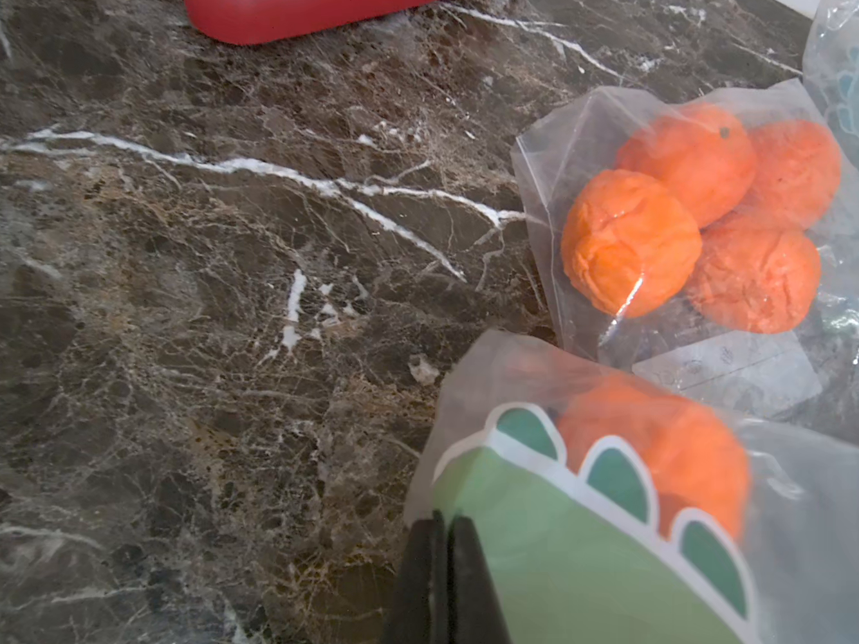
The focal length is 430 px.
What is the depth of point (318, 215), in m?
0.237
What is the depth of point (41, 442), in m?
0.174
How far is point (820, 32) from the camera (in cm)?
37.0
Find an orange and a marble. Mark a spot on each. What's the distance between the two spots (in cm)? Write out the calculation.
Orange: pixel (631, 241), depth: about 21.1 cm
Marble: pixel (176, 252), depth: about 21.2 cm
Gap across the image: about 22.3 cm
Depth gap = 21.2 - 21.1 = 0.1 cm
Total distance = sqrt(gap across the image^2 + depth gap^2) = sqrt(22.3^2 + 0.1^2) = 22.3 cm
